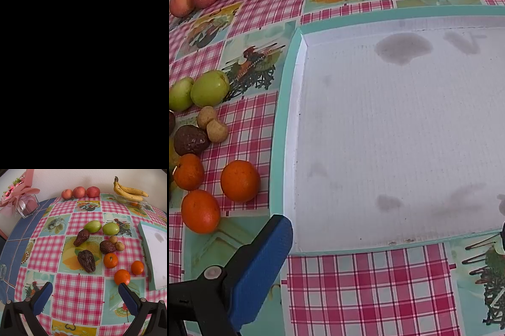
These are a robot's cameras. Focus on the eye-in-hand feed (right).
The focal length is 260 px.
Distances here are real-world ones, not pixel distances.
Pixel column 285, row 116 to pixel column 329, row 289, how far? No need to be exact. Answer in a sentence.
The distance is about 14 centimeters.
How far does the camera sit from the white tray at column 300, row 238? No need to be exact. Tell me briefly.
Close to 20 centimeters.
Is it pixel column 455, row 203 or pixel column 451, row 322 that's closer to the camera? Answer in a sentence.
Pixel column 451, row 322 is closest.
